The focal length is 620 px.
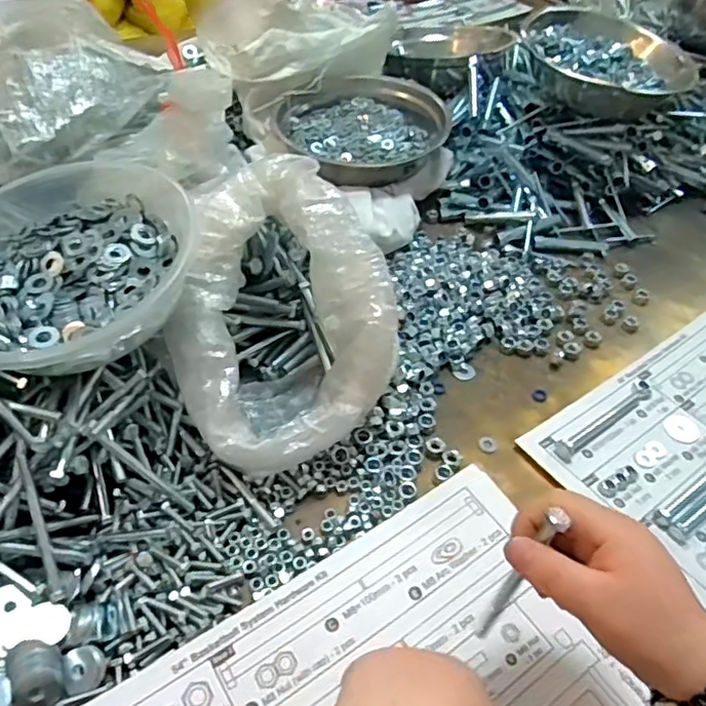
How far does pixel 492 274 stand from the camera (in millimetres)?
671

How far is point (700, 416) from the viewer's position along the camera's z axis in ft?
1.86

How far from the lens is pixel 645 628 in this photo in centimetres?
28.2

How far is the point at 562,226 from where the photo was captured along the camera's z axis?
786 millimetres

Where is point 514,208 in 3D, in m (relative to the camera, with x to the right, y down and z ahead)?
(0.203, -0.181, 0.772)

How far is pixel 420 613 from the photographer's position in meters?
0.41

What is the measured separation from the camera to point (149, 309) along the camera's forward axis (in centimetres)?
42.1

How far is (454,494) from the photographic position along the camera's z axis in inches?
18.37

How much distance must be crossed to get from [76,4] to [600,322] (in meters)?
0.77

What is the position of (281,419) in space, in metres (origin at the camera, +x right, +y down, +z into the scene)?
(-0.061, 0.056, 0.522)

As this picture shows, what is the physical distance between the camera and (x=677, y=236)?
0.79 m

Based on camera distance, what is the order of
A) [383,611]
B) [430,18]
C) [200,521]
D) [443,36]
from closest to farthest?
[383,611]
[200,521]
[443,36]
[430,18]

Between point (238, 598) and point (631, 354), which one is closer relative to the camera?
point (238, 598)

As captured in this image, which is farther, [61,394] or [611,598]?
[61,394]

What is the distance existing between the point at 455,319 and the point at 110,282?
33.3 centimetres

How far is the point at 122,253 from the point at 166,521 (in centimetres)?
20.5

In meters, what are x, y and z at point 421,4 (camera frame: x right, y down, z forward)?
(0.159, -0.812, 1.434)

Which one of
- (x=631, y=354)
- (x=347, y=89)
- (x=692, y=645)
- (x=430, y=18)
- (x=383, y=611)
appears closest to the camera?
(x=692, y=645)

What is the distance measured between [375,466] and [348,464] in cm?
2.2

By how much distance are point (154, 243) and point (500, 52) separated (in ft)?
2.18

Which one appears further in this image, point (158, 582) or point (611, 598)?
point (158, 582)

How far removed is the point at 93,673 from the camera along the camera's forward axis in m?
0.39

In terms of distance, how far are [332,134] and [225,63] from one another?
0.565ft
